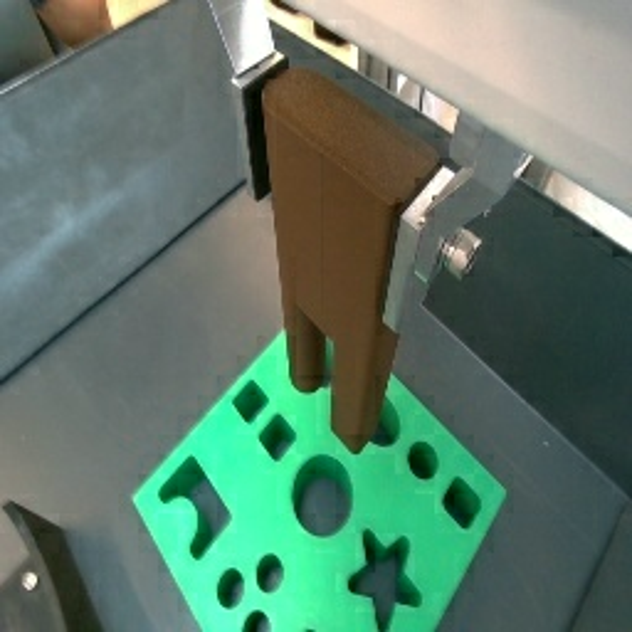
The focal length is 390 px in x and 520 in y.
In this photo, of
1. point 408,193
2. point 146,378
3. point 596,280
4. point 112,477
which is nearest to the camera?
point 408,193

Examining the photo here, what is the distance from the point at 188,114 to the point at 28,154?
201 mm

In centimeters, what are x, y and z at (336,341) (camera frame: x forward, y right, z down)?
(17.0, 1.2, 0.9)

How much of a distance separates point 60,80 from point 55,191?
96 mm

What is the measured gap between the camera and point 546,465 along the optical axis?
0.391 meters

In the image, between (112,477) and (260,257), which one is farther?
(260,257)

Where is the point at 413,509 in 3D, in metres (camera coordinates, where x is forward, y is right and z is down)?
(0.331, 0.090, 0.126)

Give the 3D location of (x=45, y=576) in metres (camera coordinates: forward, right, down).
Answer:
(0.314, -0.217, 0.161)

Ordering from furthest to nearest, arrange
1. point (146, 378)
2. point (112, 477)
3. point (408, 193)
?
point (146, 378), point (112, 477), point (408, 193)

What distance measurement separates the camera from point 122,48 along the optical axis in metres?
0.459

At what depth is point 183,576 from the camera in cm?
31.6

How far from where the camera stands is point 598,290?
32.1 centimetres

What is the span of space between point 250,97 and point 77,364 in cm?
43.3

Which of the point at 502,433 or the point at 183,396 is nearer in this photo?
the point at 502,433

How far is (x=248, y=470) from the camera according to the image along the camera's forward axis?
352mm

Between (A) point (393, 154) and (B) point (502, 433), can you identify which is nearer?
(A) point (393, 154)

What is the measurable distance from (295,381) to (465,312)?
0.270 m

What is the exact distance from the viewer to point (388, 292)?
0.132m

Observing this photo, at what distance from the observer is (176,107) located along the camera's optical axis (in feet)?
1.742

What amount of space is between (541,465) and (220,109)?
536mm

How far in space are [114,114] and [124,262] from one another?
14.2 cm

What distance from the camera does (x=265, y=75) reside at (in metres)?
0.137

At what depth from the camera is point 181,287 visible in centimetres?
51.0
